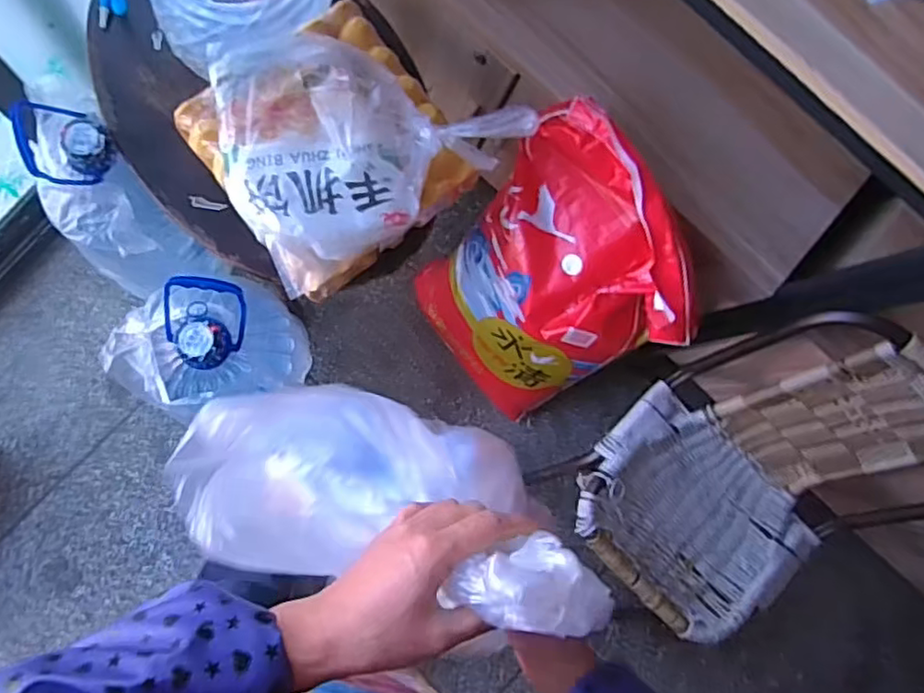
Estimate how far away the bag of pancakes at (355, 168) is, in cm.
78.5
